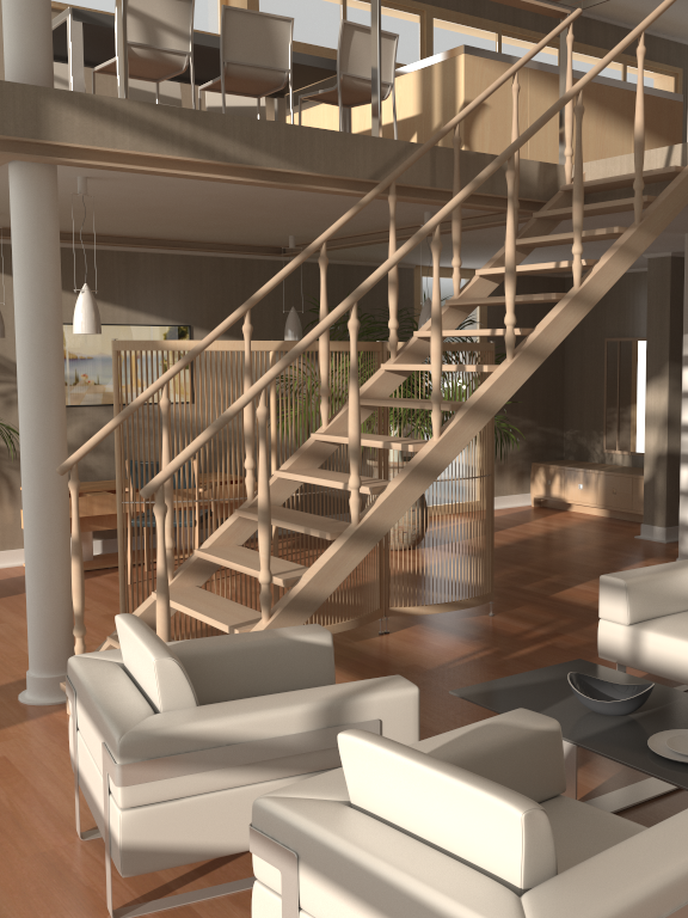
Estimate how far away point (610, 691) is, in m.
3.72
